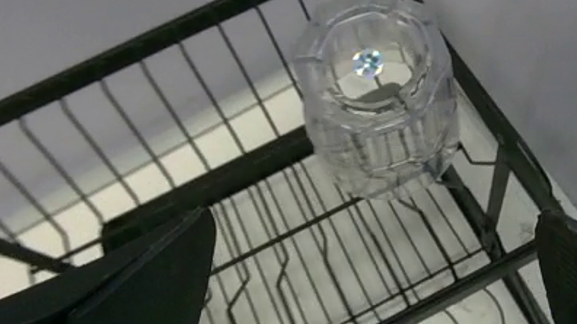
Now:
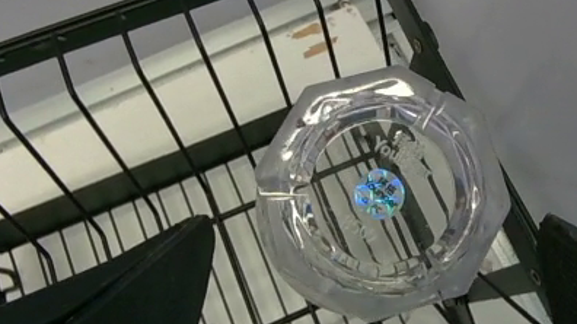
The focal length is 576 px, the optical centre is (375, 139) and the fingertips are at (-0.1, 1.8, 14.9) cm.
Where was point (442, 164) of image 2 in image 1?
[407, 43]
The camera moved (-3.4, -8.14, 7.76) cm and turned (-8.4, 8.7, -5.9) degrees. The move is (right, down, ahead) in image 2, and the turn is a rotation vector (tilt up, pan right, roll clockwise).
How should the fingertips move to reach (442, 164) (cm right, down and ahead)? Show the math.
Match in image 1: (407, 43)
Lens distortion: small
With the camera's turn undone = (407, 43) rotated by (8.4, -8.7, 5.9) degrees = (333, -47)
Shift in y = -47 − 164 = -211 px
Pixels from centre = -47 − 139 = -186 px
Depth = (focal length × move down − pixels from centre × move ahead) ÷ shift = (576 × (-8.14) − (-186) × 7.76) ÷ (-211) = (-4688.64 − (-1443.36)) ÷ (-211) = -3245.28 ÷ (-211) = 15.4 cm
Right of the camera = (x − centre x) × depth ÷ focal length = (442 − 375) × 15.4 ÷ 576 = 1.8 cm
Down from the camera = (y − centre y) × depth ÷ focal length = (164 − 139) × 15.4 ÷ 576 = 0.7 cm
Offset = (right, down, depth) − fingertips = (1.8, 0.7, 15.4) − (-0.1, 1.8, 14.9) = (1.9, -1.1, 0.5) cm
Between the fingers? maybe
